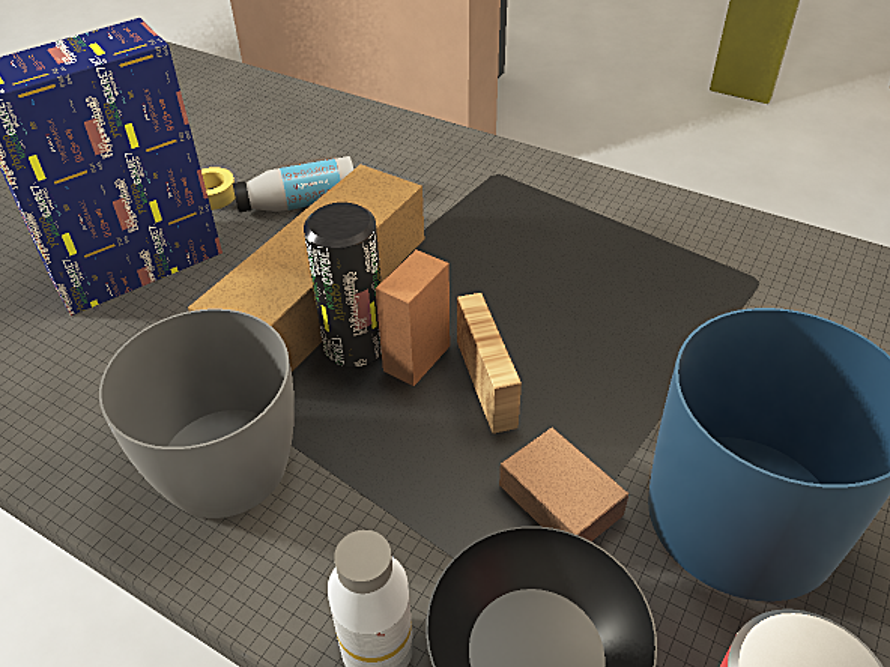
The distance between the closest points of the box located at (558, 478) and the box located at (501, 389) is 1 inch.
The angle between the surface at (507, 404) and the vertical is 0°.
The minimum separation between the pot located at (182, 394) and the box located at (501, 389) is 6 inches.
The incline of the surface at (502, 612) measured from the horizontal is 0°.
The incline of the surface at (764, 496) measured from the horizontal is 90°.
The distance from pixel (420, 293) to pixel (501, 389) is 4 inches.
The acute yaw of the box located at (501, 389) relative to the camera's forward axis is 14°.
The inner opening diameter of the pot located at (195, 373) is 5 inches.
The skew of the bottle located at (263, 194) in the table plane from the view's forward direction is 75°.
